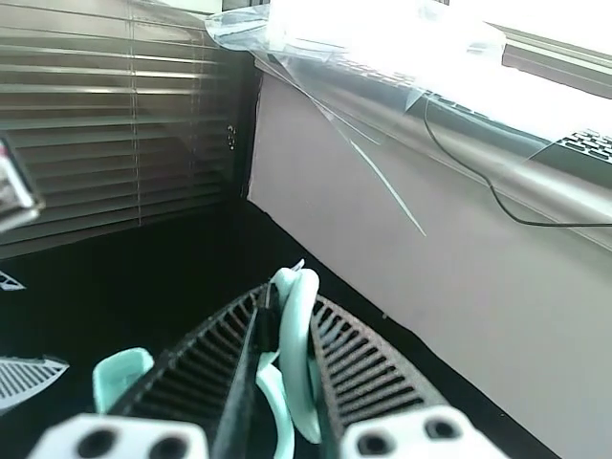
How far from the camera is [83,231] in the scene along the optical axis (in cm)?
64.0

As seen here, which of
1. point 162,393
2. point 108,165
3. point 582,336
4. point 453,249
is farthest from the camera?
point 108,165

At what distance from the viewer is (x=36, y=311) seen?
0.51 metres

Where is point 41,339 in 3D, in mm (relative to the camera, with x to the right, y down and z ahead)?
(-301, 121, 474)

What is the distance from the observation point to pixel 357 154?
1.829 ft

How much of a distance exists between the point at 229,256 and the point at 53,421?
1.001 feet

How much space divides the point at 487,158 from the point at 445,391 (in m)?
0.28

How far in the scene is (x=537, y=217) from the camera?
367mm

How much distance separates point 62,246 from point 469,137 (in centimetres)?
55.1

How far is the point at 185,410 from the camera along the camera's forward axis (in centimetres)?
8.7

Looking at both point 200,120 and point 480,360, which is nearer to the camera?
point 480,360

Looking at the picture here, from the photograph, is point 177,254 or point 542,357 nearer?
point 542,357

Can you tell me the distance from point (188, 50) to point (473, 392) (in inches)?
22.87

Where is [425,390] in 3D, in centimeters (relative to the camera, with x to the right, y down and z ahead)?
(2.3, 3.3, 9.0)

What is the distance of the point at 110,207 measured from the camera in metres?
0.66

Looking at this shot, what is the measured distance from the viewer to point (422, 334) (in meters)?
0.56

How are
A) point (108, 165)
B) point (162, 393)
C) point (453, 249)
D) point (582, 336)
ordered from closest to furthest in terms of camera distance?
point (162, 393) → point (582, 336) → point (453, 249) → point (108, 165)

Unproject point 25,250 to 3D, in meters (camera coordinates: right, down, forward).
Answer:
(-0.399, 0.028, 0.593)

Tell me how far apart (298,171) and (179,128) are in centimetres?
19.5

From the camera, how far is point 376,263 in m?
0.58

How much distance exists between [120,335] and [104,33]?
365mm

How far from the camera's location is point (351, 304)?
60.2cm

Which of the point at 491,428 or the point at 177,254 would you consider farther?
the point at 177,254
